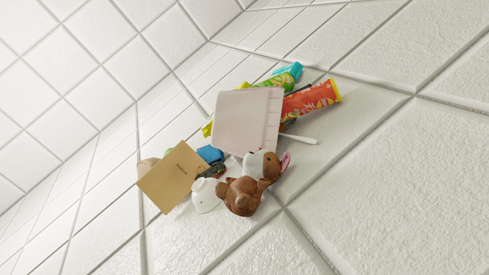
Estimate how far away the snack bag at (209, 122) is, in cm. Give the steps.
Edges: (246, 81), (202, 134)
True size ≈ 25.1 cm
Size in pixels = √((246 − 202)² + (134 − 81)²) = 69 px
Focal length ≈ 350 px
Distance from the camera = focal length × true size ÷ size in pixels = 350 × 25.1 ÷ 69 = 127.3 cm
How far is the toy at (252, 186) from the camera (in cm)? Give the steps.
Edges: (285, 152), (239, 216)
True size ≈ 19.7 cm
Size in pixels = √((285 − 239)² + (216 − 152)²) = 79 px
Distance from the camera = focal length × true size ÷ size in pixels = 350 × 19.7 ÷ 79 = 87.3 cm
